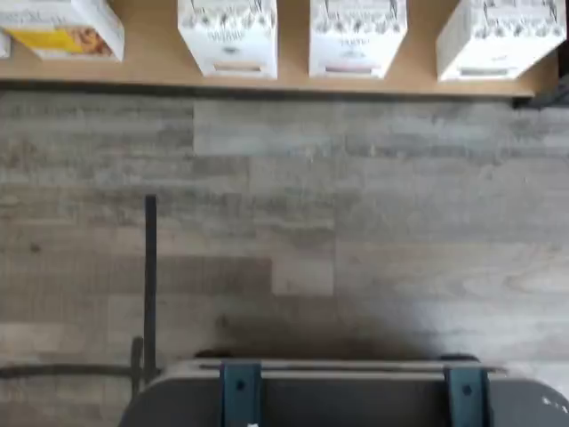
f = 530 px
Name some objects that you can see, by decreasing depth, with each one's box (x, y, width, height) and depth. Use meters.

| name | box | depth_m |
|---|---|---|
| white cardboard box | [0, 31, 11, 28] | 0.838 |
| white cardboard box | [0, 0, 124, 60] | 0.742 |
| white cardboard box | [179, 0, 98, 78] | 0.706 |
| white cardboard box | [309, 0, 98, 78] | 0.692 |
| white cardboard box | [437, 0, 130, 81] | 0.684 |

